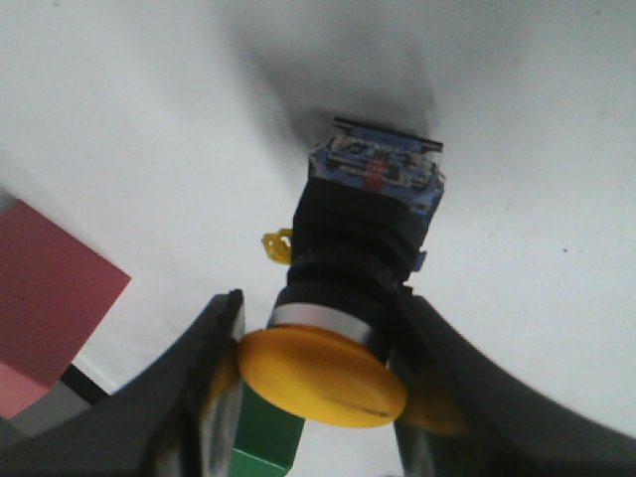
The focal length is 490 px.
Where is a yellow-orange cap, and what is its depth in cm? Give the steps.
Pixel: (314, 373)
Edge pixels: (238, 352), (406, 400)
Apparent size = sqrt((406 - 238)**2 + (400 - 352)**2) = 175 px
Actual size ~ 3.6 cm
Distance from the camera = focal length * actual size / apparent size = 490 * 3.6 / 175 = 10.1 cm
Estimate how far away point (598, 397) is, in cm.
19.9
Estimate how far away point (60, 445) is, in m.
0.063
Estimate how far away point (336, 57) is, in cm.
13.7
